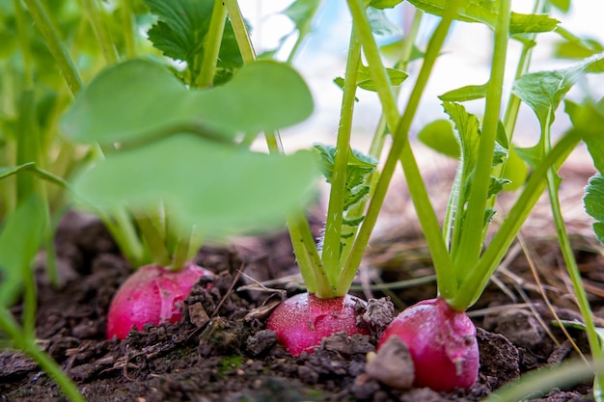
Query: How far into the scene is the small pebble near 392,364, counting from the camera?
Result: It's 18.7 centimetres away.
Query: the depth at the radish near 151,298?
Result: The depth is 24.8 centimetres.
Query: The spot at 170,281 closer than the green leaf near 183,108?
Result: no
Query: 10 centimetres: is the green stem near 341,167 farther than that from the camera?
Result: yes
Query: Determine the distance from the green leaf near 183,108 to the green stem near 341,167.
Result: approx 5.3 centimetres
